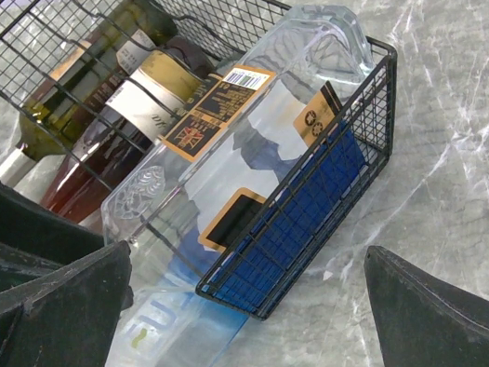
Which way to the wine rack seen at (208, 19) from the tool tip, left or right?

left

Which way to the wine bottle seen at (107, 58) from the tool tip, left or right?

left

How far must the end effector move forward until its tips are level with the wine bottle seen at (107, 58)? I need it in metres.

0.320 m

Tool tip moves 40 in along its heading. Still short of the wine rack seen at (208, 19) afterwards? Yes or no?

no

